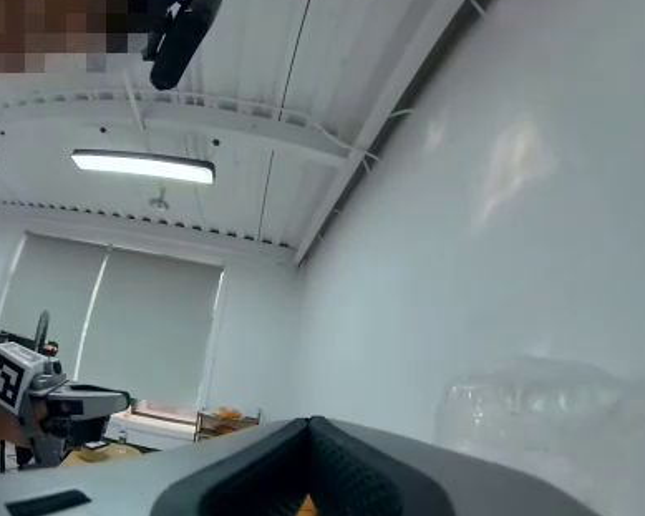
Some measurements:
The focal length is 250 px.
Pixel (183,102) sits 1.46 meters from the camera.
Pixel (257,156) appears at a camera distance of 1.93 meters.
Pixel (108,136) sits 1.64 meters from the camera.
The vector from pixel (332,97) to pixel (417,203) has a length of 0.89 meters.
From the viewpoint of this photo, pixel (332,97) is 1.45 meters away.
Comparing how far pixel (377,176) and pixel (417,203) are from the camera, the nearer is pixel (417,203).
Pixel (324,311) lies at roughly 2.08 meters from the camera.
